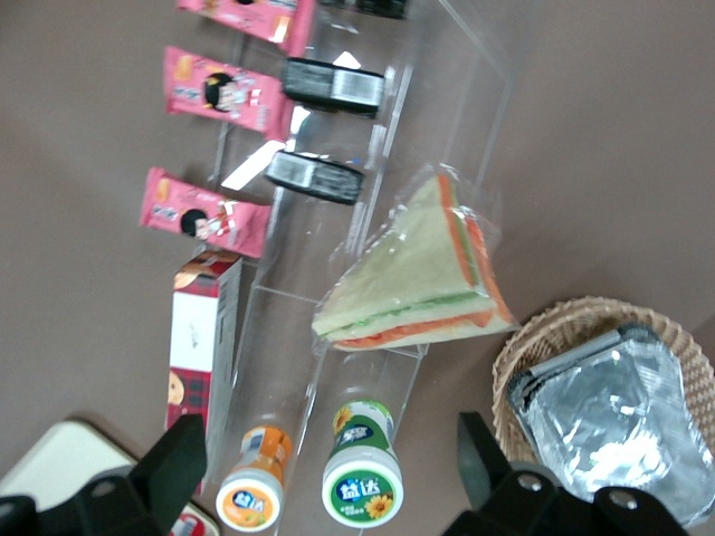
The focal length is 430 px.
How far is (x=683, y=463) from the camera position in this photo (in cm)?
47.0

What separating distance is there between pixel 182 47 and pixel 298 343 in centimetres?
33.7

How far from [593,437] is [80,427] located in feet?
2.03

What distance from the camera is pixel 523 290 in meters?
0.49

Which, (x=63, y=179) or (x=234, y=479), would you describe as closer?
(x=234, y=479)

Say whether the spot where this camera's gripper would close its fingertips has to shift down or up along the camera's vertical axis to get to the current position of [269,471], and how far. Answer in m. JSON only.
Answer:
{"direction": "down", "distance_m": 0.126}

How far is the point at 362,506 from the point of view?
29.0cm

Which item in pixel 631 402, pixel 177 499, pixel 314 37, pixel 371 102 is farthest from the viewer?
pixel 631 402

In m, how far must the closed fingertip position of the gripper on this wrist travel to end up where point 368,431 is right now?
0.18

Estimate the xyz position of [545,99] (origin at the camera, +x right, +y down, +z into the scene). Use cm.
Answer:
(18.7, -17.2, 43.6)

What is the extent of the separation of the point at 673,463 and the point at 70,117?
2.488ft

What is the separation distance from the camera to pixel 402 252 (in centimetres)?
27.4

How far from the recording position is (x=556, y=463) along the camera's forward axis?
47.0 cm

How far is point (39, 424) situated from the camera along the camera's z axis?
55.0 centimetres

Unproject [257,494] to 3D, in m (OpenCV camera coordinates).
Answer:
(-0.089, 0.192, 0.363)

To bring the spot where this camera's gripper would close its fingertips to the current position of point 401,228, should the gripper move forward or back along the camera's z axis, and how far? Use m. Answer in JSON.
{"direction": "forward", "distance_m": 0.136}

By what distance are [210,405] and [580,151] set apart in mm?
455

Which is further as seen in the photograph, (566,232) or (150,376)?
(150,376)

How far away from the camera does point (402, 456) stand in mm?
547

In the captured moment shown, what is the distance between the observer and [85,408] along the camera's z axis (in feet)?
1.78

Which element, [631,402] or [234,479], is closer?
[234,479]

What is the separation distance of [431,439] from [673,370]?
0.901 ft

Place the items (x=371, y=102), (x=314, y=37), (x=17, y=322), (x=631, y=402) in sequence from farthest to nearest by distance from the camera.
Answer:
(x=17, y=322) > (x=631, y=402) > (x=314, y=37) > (x=371, y=102)

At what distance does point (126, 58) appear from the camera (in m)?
0.44

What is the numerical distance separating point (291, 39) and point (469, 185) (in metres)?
0.23

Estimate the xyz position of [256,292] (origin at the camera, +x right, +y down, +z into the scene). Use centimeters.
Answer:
(-11.8, 2.6, 47.8)

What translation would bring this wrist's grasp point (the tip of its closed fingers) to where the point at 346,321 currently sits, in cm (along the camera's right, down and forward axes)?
(-0.1, -1.7, 14.1)
